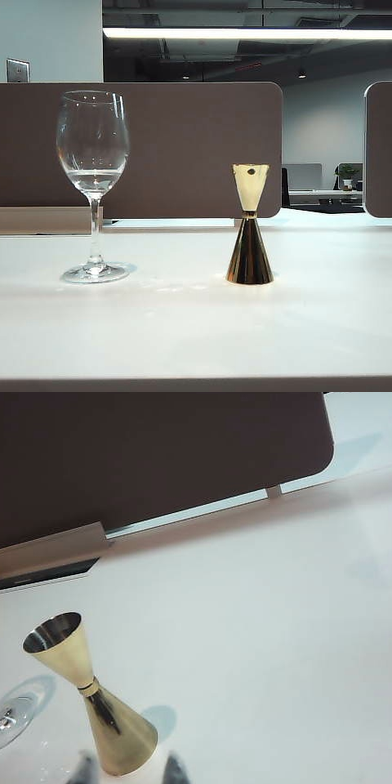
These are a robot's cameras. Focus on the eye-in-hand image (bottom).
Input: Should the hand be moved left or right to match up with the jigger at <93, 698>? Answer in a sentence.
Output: I'm going with left.
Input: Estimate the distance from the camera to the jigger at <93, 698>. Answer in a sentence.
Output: That's 31.4 centimetres.
